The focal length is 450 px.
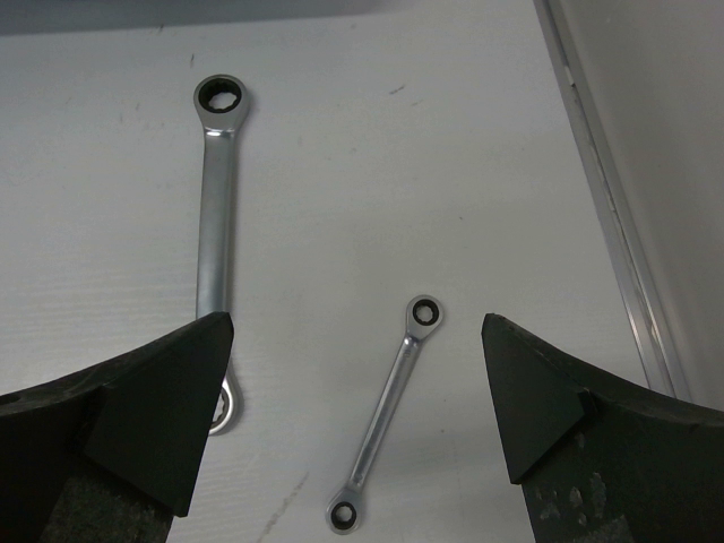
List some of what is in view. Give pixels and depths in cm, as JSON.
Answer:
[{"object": "long combination wrench", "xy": [213, 215], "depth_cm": 27.8}, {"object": "small silver wrench", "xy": [382, 416], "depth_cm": 25.3}]

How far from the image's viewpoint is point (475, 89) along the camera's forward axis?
0.33 metres

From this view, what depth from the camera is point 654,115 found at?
0.33 meters

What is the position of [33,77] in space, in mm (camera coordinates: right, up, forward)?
(-232, 131, 301)

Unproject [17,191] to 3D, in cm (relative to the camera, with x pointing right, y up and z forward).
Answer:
(-22.3, 4.8, 27.7)

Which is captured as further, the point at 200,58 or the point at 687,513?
the point at 200,58

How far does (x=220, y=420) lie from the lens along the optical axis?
0.24 metres

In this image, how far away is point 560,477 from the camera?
0.09 metres

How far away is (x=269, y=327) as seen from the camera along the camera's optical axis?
264mm

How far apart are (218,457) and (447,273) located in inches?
6.72

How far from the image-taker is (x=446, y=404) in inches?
10.19

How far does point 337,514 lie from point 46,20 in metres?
0.38

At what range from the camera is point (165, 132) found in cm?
29.6

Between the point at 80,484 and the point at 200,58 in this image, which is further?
the point at 200,58

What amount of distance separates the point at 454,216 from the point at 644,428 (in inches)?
9.49

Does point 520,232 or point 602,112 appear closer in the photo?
point 520,232

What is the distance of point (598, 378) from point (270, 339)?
20.3 centimetres

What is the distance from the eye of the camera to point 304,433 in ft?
0.81
